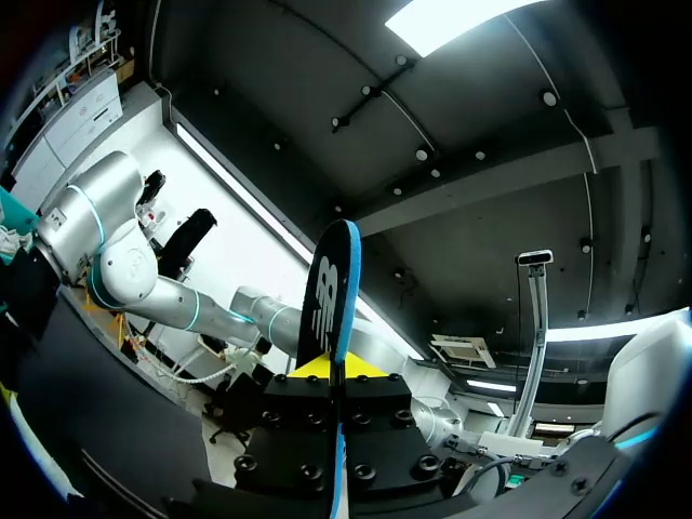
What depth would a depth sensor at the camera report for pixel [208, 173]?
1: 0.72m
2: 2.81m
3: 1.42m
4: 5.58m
2
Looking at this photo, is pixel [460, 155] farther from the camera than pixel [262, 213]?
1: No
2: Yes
1
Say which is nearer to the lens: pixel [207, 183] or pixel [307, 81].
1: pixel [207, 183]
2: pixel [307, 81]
2
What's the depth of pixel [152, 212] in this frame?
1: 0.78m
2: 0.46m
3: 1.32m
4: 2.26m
4
